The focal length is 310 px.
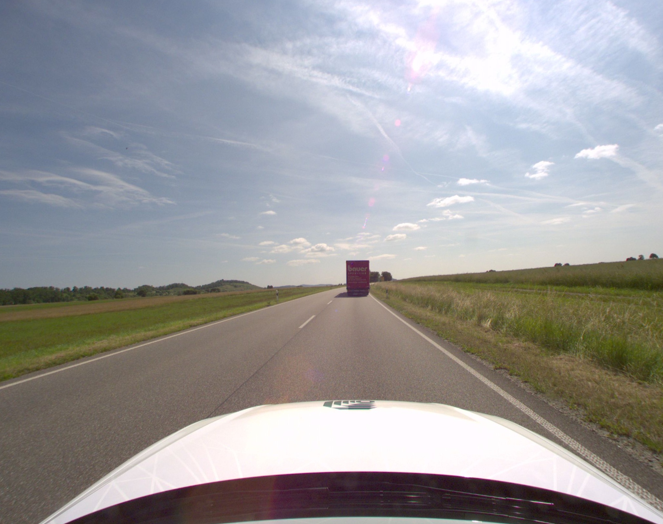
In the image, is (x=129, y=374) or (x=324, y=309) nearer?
(x=129, y=374)

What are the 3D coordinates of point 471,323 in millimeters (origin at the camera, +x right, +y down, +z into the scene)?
(4928, 2132, 10749)

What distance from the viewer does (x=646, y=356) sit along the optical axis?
4.73 metres

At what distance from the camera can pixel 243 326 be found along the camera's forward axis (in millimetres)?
11663

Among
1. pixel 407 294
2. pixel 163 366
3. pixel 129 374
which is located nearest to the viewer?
pixel 129 374

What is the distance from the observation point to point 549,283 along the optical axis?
21.3 m

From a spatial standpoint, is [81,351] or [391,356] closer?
[391,356]

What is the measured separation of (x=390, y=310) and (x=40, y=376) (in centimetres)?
1363

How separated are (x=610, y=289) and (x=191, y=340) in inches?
737

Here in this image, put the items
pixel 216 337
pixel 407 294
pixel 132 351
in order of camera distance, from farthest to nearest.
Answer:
1. pixel 407 294
2. pixel 216 337
3. pixel 132 351

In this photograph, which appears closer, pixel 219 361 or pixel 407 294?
pixel 219 361

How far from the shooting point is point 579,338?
617cm

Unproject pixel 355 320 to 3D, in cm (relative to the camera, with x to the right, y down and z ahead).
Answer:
(100, 232, 1235)

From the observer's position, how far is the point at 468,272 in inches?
1570

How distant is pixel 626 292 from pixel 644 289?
36.0 inches

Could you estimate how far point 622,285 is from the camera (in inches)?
599

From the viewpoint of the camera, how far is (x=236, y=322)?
12.9m

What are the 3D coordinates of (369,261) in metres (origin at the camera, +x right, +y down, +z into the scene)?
(4.14, -0.05, 33.50)

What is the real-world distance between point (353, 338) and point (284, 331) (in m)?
2.64

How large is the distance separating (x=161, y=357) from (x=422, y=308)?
13720 mm

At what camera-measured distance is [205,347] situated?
314 inches

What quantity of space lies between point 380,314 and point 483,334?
259 inches

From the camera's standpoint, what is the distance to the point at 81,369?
601 cm
